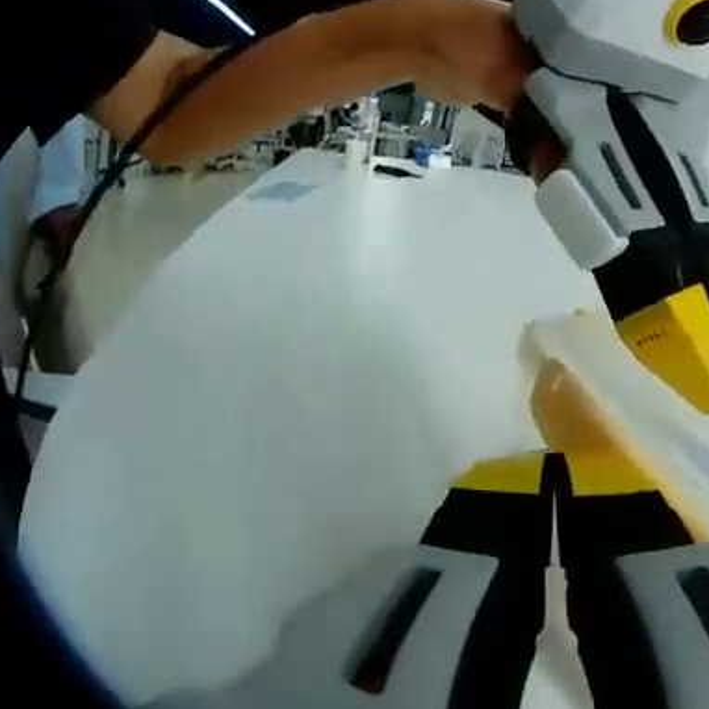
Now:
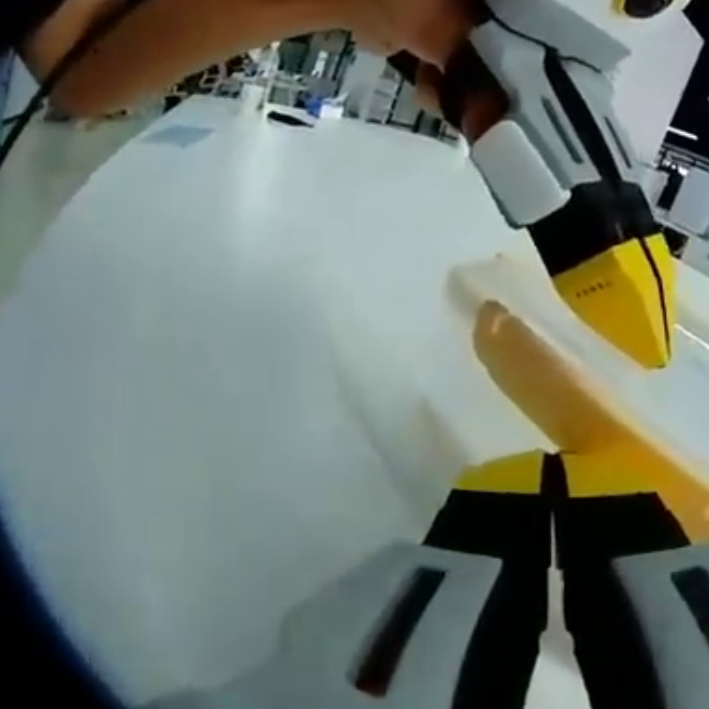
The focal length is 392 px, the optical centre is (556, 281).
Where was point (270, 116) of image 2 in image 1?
[376, 168]
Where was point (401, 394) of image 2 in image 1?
[478, 445]
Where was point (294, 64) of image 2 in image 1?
[401, 114]
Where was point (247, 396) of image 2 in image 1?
[328, 439]
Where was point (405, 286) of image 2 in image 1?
[499, 337]
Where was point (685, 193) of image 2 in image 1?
out of view
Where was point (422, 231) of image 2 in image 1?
[524, 278]
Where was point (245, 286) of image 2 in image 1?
[340, 338]
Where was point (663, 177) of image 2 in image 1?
out of view
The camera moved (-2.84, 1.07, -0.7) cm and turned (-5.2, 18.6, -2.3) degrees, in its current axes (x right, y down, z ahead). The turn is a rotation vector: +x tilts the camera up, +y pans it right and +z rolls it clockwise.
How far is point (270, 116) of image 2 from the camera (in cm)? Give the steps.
In image 1: (376, 168)
Lens distortion: too large to triangulate
Depth: about 81.1 cm
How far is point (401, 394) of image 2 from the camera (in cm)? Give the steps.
In image 1: (478, 445)
Lens distortion: too large to triangulate
Depth: about 19.6 cm
